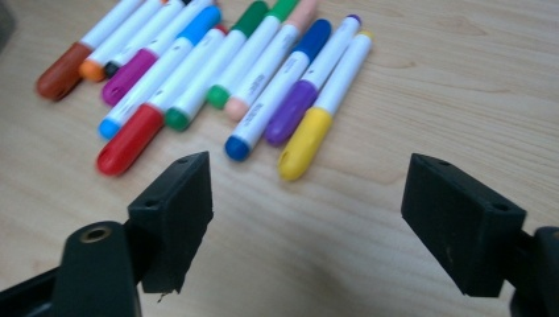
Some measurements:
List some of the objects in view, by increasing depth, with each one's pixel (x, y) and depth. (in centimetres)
- yellow marker: [299, 152]; 15.4 cm
- blue marker: [240, 143]; 16.0 cm
- red marker: [147, 120]; 16.8 cm
- green marker: [183, 110]; 17.3 cm
- purple marker: [303, 93]; 17.6 cm
- green marker: [218, 95]; 18.1 cm
- magenta marker: [129, 74]; 18.8 cm
- orange marker: [62, 75]; 19.1 cm
- pink marker: [263, 69]; 19.1 cm
- orange marker: [92, 68]; 19.5 cm
- blue marker: [208, 17]; 22.1 cm

